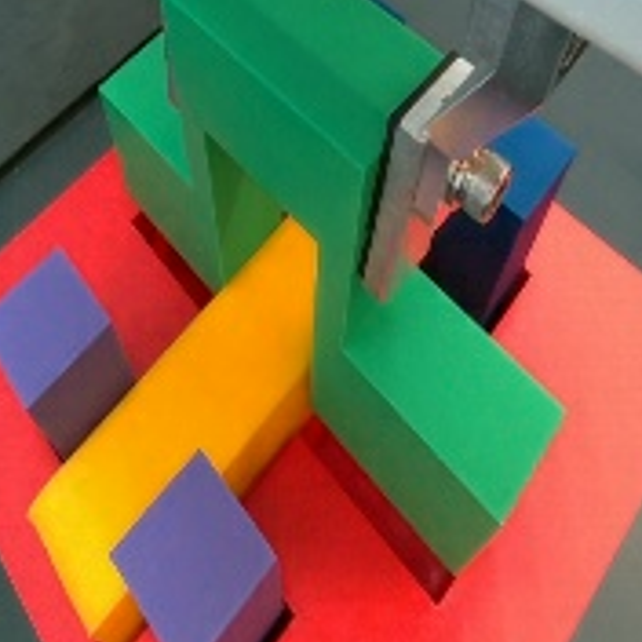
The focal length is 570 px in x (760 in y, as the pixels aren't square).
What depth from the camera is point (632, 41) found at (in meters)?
0.064

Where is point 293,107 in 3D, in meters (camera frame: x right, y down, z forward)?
(-0.006, -0.034, 0.118)

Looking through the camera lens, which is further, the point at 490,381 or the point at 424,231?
the point at 490,381

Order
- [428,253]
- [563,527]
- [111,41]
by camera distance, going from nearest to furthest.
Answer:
[563,527], [428,253], [111,41]

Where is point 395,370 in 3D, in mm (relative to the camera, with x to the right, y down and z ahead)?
(20, 10, 160)

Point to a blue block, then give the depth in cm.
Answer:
[523,195], 18.3 cm

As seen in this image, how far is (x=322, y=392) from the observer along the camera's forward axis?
0.617 feet

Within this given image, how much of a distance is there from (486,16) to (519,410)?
86 millimetres

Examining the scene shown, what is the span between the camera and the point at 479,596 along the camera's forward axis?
193 mm

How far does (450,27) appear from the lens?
0.369 m

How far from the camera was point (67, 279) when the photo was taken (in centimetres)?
16.7

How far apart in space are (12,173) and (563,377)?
0.299 meters

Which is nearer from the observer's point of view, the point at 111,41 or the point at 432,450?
the point at 432,450

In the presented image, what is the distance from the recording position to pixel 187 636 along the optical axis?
133mm

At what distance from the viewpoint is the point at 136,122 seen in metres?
0.188

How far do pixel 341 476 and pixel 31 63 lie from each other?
25.2 centimetres

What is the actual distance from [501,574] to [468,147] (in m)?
0.128

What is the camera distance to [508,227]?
186 mm

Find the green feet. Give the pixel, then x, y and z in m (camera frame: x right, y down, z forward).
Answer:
[424, 421], at (0.027, 0.019, 0.155)
